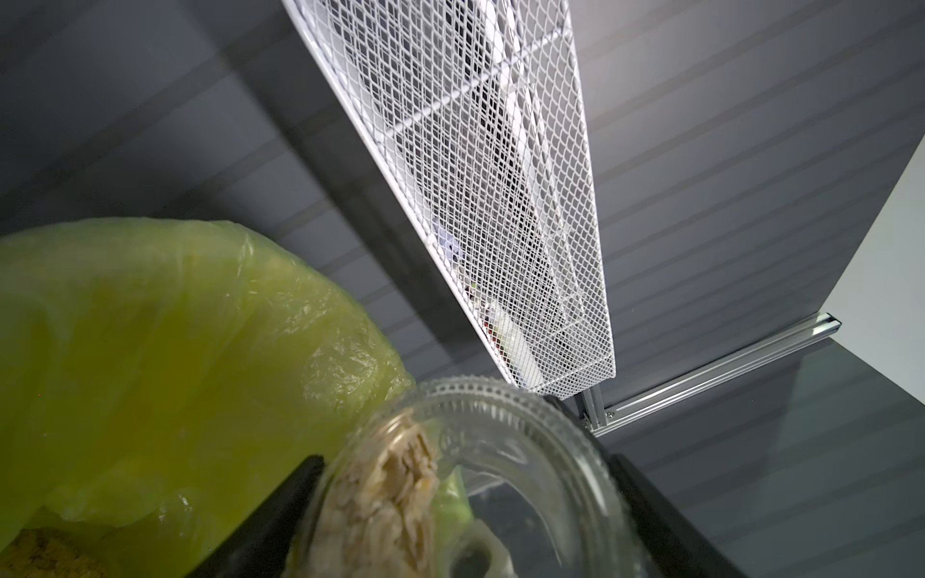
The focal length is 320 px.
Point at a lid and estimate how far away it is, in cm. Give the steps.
Position in the image: (383, 498)
Edge pixels: (323, 477), (610, 477)
Span in the image = 610 - 323 = 287 px
Actual span: about 6.6 cm
Distance = focal length * actual span / span in the image = 320 * 6.6 / 287 = 7.4 cm
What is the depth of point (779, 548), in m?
0.50
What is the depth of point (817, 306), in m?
0.62
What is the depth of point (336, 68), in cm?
13.5
